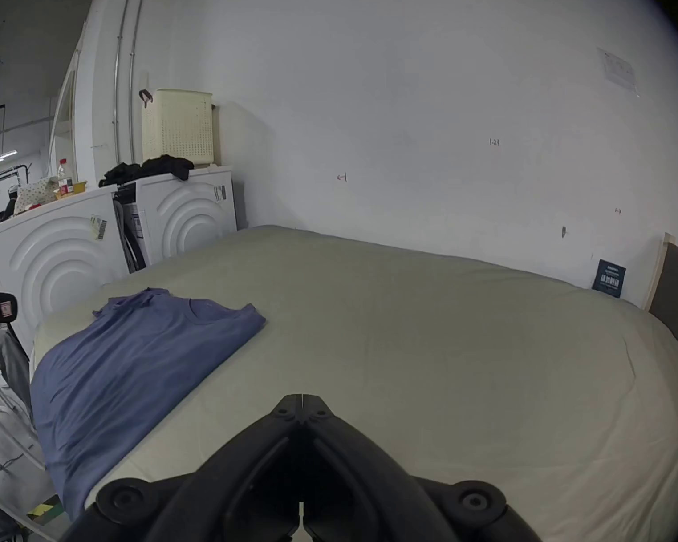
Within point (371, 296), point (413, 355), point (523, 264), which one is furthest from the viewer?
point (523, 264)

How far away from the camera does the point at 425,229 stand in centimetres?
101.1

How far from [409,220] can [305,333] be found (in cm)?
75.4

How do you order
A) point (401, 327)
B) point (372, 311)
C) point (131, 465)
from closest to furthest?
point (131, 465)
point (401, 327)
point (372, 311)

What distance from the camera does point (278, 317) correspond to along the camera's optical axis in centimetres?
49.4

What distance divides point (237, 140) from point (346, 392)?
1446 mm

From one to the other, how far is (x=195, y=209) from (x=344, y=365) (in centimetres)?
104.0

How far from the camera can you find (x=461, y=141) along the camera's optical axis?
2.715 feet

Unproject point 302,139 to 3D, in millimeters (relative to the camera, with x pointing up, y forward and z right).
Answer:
(632, 1107, -157)

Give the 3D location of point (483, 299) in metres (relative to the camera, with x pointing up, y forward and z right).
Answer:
(-0.067, 0.584, 0.371)

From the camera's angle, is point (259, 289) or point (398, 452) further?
point (259, 289)

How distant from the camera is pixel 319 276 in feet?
2.247

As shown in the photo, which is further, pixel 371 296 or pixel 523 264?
pixel 523 264

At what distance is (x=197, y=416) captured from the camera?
0.849 ft

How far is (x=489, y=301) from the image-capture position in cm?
57.6

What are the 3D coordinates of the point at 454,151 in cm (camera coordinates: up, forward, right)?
(46.1, 85.5, 45.3)

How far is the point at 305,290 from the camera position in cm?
60.5

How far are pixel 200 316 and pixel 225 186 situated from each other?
930mm

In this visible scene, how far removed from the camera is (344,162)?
1.066 m

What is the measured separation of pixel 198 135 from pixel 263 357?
1345mm

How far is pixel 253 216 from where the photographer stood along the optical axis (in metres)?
1.400

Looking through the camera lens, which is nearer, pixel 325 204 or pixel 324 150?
pixel 324 150

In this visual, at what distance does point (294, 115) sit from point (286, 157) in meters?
0.223
